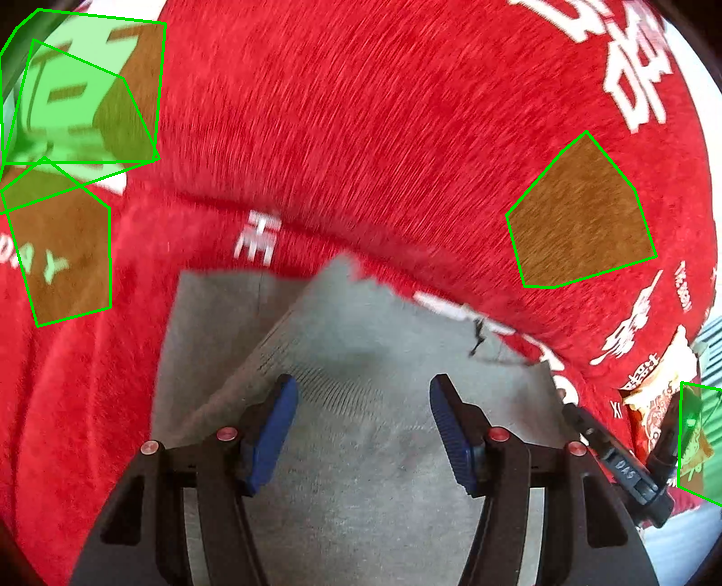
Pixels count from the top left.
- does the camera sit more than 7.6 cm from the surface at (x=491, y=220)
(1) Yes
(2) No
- 1
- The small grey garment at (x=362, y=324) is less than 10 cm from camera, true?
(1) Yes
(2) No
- 2
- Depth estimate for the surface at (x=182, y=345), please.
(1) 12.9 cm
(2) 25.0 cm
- 1
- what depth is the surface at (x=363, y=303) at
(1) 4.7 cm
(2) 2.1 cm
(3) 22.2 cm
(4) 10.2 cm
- 3
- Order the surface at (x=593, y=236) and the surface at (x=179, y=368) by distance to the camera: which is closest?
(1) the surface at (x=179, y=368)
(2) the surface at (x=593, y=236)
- 1
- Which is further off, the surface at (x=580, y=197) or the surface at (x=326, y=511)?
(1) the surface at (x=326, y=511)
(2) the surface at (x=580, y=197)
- 2
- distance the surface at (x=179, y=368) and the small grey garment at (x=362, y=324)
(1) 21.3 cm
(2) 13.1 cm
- 2
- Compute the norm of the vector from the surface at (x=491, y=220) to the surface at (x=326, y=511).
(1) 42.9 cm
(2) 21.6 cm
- 2
